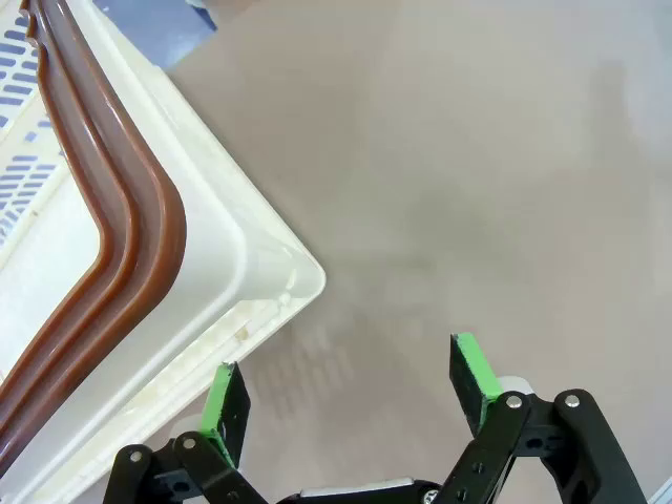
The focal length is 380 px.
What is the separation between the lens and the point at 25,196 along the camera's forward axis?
10.56 inches

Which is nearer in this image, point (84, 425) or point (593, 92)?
point (84, 425)

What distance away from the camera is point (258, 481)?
257mm

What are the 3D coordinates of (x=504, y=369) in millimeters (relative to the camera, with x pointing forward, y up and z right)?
(245, -79, 120)

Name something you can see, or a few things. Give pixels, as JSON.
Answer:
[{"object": "basket", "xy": [226, 258]}]

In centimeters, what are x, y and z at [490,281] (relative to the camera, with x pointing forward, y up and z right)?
(25.2, -1.7, 10.9)

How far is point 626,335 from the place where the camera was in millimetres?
233

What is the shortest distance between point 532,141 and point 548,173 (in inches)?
1.10

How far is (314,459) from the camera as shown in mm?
254

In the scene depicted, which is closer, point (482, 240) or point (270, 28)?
point (482, 240)

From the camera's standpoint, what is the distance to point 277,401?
262mm

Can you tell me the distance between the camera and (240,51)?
0.292 metres

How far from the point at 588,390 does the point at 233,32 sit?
42.5 cm

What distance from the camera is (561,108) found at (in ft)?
0.839

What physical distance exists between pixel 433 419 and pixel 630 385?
17.0 centimetres

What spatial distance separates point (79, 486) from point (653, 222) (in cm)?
57.0

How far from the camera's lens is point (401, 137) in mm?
269
